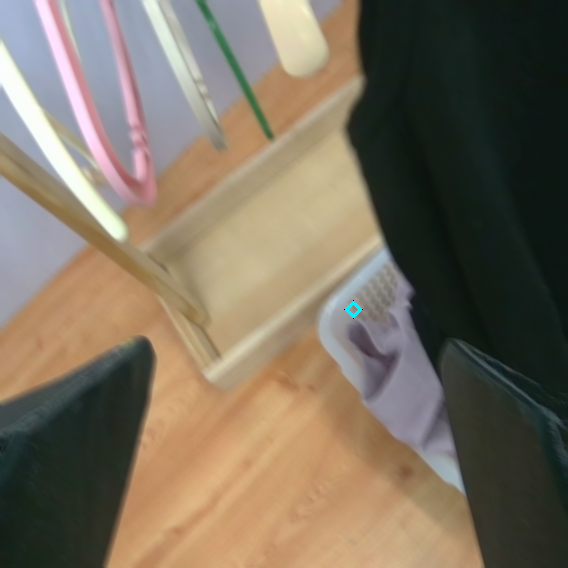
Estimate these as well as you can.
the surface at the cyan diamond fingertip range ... 39 cm.
